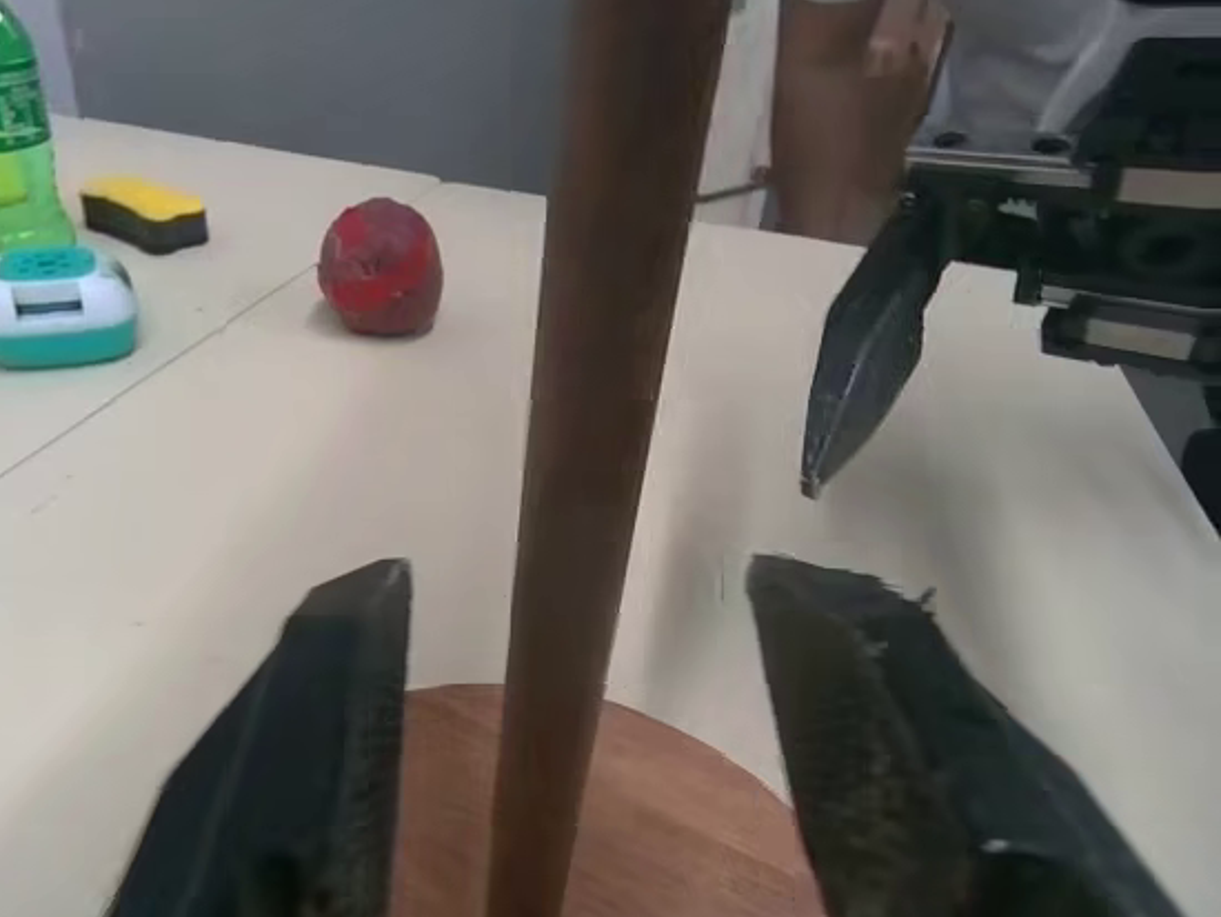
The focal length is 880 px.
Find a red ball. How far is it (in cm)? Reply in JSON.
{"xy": [380, 260], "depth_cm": 37.0}
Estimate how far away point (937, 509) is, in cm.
31.6
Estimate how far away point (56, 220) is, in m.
0.386
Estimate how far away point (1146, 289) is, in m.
0.174
